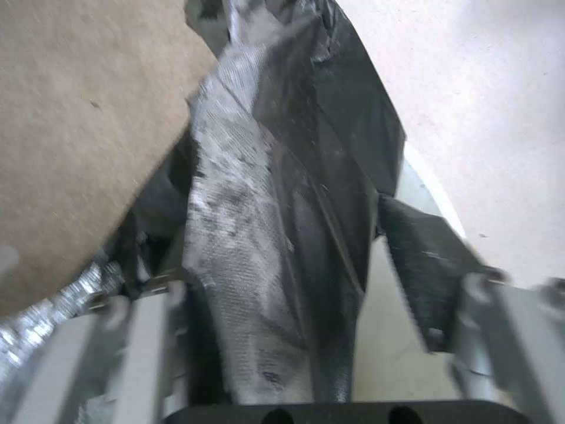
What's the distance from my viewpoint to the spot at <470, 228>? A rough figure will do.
About 51 cm.
